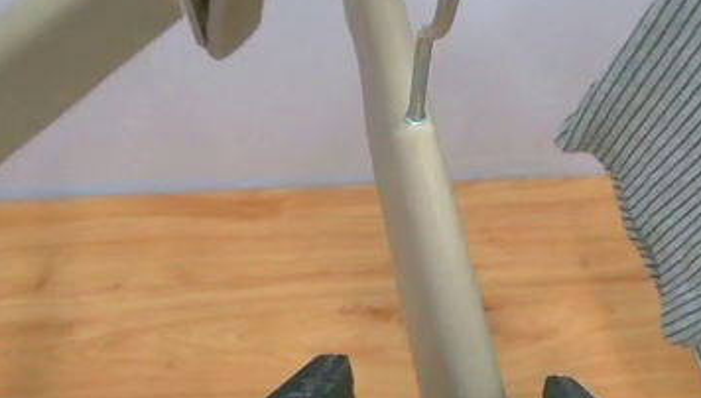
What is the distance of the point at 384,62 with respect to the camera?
0.18 m

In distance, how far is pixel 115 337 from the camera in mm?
683

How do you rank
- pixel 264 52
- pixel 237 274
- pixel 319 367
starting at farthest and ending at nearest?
pixel 237 274
pixel 264 52
pixel 319 367

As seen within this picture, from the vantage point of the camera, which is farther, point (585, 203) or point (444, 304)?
point (585, 203)

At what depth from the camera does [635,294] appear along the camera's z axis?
0.72 m

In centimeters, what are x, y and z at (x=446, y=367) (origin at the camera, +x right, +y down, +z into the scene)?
(1.7, 3.0, 14.7)

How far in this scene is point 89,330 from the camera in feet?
2.25

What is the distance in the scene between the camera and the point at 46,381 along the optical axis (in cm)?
65.9

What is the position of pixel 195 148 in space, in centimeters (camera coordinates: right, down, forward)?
(-12.7, -4.0, 73.3)

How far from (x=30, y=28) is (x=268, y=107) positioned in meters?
0.49

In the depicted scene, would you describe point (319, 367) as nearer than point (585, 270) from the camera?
Yes

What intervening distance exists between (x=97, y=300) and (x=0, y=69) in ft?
1.74

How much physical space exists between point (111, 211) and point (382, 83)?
24.21 inches

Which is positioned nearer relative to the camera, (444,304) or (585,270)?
(444,304)

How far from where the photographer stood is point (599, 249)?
2.443 feet

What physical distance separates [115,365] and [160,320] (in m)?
0.05

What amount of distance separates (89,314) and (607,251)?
0.44 metres

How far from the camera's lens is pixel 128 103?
0.69 m

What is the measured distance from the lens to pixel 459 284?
0.507 feet

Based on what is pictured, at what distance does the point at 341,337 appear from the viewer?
2.255ft

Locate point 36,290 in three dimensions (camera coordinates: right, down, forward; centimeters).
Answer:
(-25.2, 7.6, 70.9)

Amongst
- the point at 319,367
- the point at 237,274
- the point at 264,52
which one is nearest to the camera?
the point at 319,367

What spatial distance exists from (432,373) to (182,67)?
54.3 centimetres
